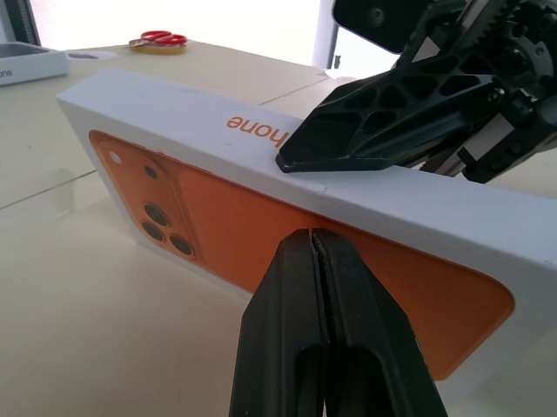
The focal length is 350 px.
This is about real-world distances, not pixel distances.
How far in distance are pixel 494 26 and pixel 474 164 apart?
0.147 ft

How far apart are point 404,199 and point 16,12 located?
958 mm

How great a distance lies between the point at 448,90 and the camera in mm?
99

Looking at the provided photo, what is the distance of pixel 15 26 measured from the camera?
73.1 cm

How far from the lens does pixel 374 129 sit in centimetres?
9.3

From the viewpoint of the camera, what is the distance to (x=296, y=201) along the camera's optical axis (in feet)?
0.336

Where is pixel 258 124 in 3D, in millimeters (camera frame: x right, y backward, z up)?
(-7, -114, 28)

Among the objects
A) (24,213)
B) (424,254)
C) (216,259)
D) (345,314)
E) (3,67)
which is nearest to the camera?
(345,314)

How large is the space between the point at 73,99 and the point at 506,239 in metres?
0.150

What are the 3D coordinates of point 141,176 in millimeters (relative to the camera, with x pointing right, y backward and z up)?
(-57, -142, 14)

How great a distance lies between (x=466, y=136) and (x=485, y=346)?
0.224 ft

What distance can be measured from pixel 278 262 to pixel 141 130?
0.075 m

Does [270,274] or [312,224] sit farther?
[312,224]

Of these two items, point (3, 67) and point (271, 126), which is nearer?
point (271, 126)

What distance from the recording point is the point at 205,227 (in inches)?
5.64

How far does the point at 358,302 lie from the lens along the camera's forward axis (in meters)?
0.063

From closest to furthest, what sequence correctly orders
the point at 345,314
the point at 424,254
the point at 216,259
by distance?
the point at 345,314 → the point at 424,254 → the point at 216,259

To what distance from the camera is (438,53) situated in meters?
0.123

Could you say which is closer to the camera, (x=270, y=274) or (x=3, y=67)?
(x=270, y=274)

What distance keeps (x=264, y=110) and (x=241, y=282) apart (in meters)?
0.084

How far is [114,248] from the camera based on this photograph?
0.196 m

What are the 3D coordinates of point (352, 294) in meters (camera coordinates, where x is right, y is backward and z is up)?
(0.014, -0.065, -0.016)

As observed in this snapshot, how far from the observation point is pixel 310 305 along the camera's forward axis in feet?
0.201
